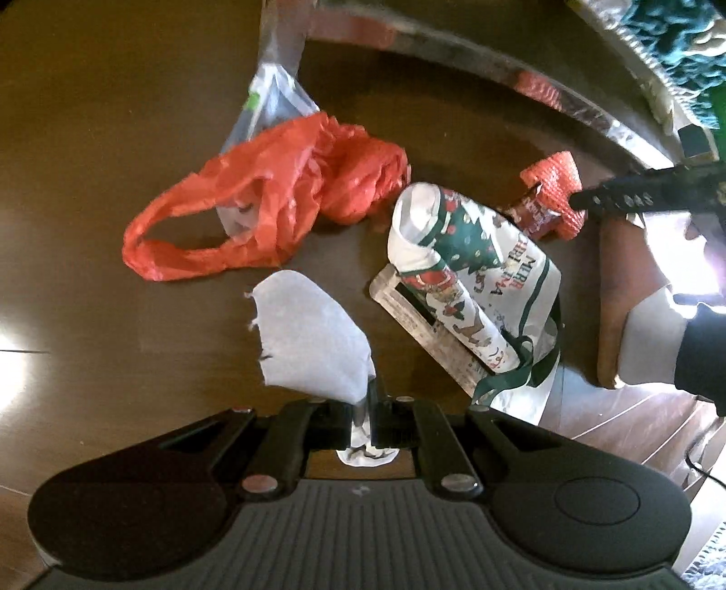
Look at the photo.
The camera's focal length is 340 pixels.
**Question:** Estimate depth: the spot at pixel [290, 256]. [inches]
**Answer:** The depth is 9.0 in.

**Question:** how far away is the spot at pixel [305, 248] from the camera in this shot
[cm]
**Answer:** Depth: 24.3 cm.

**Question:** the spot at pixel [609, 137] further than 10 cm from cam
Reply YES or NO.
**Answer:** YES

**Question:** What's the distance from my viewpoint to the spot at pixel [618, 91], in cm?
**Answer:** About 20.1 cm from the camera.

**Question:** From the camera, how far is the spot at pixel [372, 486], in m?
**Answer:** 0.060 m or so.

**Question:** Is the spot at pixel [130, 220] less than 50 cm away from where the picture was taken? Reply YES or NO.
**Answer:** YES

